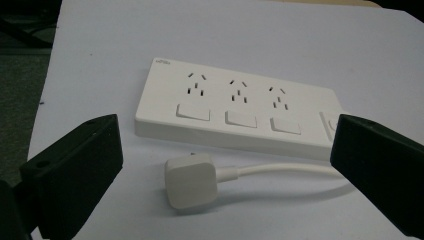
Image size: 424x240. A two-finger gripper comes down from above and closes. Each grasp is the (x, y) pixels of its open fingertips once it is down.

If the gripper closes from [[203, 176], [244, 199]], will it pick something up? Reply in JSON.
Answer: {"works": false, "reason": "finger_hits_object"}

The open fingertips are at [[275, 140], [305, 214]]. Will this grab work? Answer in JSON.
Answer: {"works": false, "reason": "off_balance"}

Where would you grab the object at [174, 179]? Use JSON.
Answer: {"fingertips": [[244, 163], [255, 196]]}

